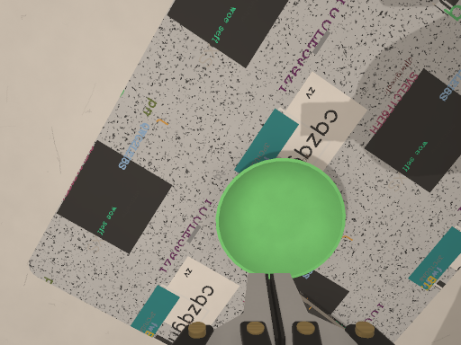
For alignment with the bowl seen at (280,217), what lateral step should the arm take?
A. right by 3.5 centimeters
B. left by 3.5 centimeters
A. right by 3.5 centimeters
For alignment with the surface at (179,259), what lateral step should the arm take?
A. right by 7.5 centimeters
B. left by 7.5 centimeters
B. left by 7.5 centimeters
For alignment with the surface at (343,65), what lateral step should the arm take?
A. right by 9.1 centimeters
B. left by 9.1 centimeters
A. right by 9.1 centimeters
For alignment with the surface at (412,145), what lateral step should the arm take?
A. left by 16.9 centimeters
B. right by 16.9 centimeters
B. right by 16.9 centimeters
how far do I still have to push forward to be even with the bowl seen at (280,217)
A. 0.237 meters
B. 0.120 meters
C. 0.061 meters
A. 0.237 meters
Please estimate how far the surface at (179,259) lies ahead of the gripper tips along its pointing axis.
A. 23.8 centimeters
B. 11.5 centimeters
A. 23.8 centimeters
